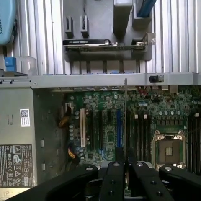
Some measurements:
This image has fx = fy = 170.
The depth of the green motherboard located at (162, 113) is 14.2 inches.
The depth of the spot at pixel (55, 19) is 15.8 inches.
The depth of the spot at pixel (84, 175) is 3.7 inches.
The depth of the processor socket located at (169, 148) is 14.5 inches.
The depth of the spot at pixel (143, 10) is 12.7 inches.
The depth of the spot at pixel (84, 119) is 14.5 inches.
